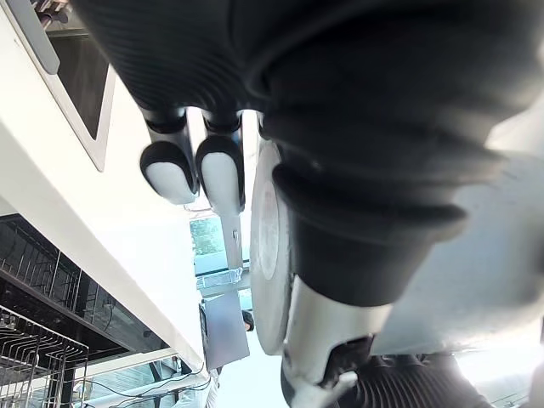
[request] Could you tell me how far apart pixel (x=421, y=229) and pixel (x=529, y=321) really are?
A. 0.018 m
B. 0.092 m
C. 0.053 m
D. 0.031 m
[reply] B
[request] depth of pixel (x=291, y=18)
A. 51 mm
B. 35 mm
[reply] A
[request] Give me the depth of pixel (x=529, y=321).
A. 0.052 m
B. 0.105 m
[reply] B
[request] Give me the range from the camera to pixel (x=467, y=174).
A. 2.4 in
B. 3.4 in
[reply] A
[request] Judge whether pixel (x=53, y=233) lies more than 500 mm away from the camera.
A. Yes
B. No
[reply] B
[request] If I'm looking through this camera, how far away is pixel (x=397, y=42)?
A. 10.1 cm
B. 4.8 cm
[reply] B
